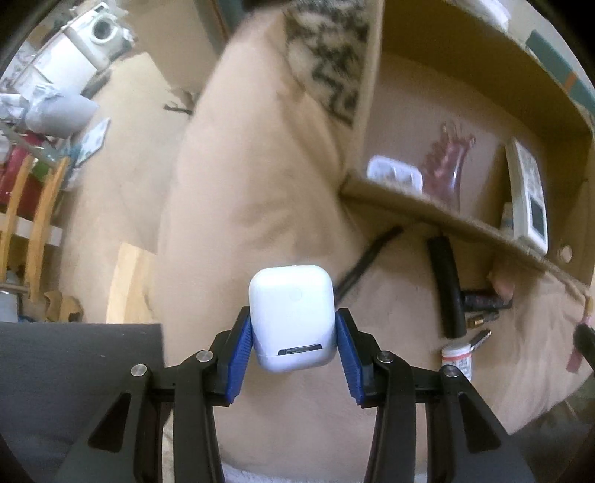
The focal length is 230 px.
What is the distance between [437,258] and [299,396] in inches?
6.12

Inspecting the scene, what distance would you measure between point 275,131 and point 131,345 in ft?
0.804

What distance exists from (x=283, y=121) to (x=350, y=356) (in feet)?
0.667

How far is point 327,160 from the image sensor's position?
18.3 cm

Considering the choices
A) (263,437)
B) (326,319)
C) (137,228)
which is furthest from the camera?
(137,228)

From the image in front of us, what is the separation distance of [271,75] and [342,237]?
212 mm

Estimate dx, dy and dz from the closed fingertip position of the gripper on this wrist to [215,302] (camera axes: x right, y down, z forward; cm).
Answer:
(-6.2, 0.4, 3.7)

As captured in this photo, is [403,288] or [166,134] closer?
[403,288]

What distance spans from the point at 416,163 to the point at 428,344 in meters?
0.154

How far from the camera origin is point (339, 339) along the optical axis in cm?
10.3

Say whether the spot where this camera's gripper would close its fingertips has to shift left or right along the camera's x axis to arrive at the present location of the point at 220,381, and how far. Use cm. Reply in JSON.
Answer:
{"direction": "left", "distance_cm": 2.6}

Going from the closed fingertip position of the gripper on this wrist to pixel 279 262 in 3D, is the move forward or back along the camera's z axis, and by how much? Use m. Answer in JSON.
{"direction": "forward", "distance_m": 0.041}

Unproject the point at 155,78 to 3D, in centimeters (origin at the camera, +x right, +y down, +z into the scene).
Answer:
(-82.1, -102.3, 86.0)

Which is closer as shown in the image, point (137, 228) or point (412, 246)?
point (412, 246)

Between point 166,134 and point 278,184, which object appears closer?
point 278,184

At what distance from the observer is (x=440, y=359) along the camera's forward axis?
0.493 feet

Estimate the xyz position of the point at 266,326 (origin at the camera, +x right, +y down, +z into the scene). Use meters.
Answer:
(-0.013, 0.034, 0.102)

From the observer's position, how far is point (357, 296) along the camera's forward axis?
163 mm

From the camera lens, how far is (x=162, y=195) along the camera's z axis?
71.1cm

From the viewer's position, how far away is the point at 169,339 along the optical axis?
0.537 ft

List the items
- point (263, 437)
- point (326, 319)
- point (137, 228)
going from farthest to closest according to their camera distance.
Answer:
point (137, 228) → point (263, 437) → point (326, 319)

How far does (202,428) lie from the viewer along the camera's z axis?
4.4cm

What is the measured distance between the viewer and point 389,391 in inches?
2.36

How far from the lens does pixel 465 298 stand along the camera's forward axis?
147 millimetres

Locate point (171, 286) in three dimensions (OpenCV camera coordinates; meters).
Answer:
(-0.105, 0.028, 0.173)

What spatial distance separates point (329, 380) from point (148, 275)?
1.809ft

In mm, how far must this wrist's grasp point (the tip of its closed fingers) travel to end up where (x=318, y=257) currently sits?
54
